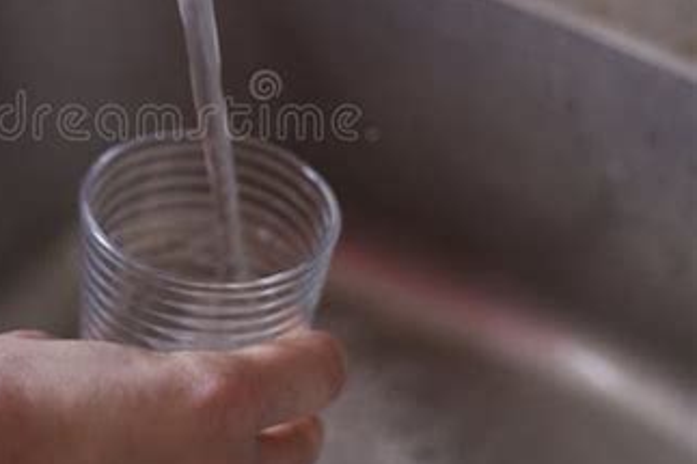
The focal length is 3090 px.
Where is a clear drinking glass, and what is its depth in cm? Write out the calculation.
Position in the image: (186, 247)
Edges: (80, 255), (337, 238)
Apparent size = √((337 − 80)² + (255 − 238)²) = 258 px
Actual size ≈ 7.5 cm
Depth = focal length × actual size ÷ apparent size = 3090 × 7.5 ÷ 258 = 89.8 cm
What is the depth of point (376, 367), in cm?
100.0
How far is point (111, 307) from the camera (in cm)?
85.6
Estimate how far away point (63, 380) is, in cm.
76.6
